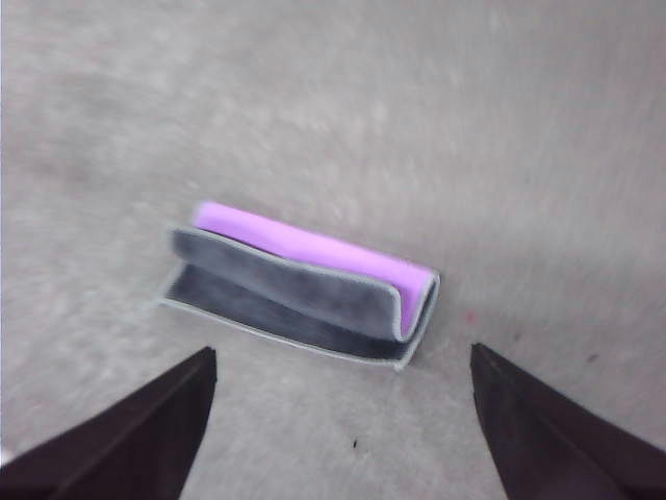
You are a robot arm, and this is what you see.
Now determine: the spot at pixel (291,179) or the spot at pixel (549,321), which is farther from the camera? Tell me briefly. Farther: the spot at pixel (291,179)
Please tell me the depth of the spot at pixel (455,426) as seen from the camera. Tell me briefly. The spot at pixel (455,426) sits about 34.7 centimeters away.
What's the distance from my viewpoint to the spot at pixel (453,358)? Tell me briefly. I'd estimate 37.1 centimeters.
Can you see whether the spot at pixel (349,150) or the spot at pixel (256,271) is farther from the camera? Tell me briefly. That's the spot at pixel (349,150).
Tell me the distance from the viewpoint to the spot at pixel (543,331). Tell me briefly. 36.4 centimeters.
